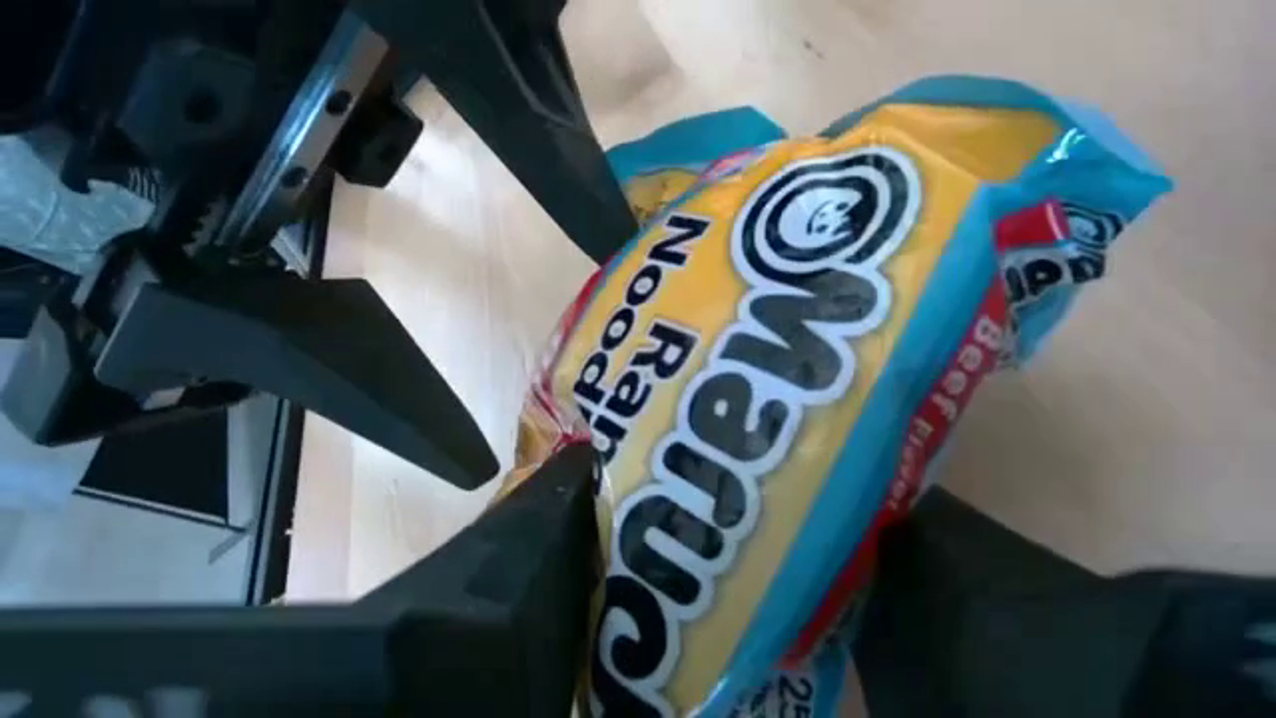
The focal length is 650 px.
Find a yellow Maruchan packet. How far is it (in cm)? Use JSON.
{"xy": [858, 262], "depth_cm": 7.1}
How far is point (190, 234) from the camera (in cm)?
13.9
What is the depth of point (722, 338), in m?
0.08
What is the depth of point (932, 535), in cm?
6.8
